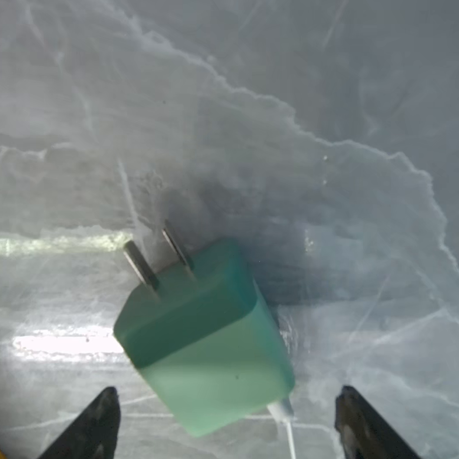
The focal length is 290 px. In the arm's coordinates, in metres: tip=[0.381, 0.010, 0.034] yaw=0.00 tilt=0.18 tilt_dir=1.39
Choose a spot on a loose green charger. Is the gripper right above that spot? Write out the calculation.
Loose green charger: pixel (204, 339)
Where the gripper would land: (230, 403)
Gap right in the picture ≈ -0.008 m
Gap up in the picture ≈ 0.026 m
Picture right, in the arm's axes = (cos(yaw), sin(yaw)) = (cos(0.00), sin(0.00)) = (1.000, 0.000)
Picture up, in the arm's axes = (-sin(yaw), cos(yaw)) = (0.000, 1.000)
Move = gap right × picture right + gap up × picture up = -0.008 × (1.000, 0.000) + 0.026 × (0.000, 1.000) = (-0.008, 0.026) m
Target = tip + move = (0.381, 0.010) + (-0.008, 0.026) = (0.373, 0.036) m
Length of the move = √((-0.008)² + 0.026²) = 0.027 m
Lined up (within 0.02 m)? 0.027 ≥ 0.02, so no
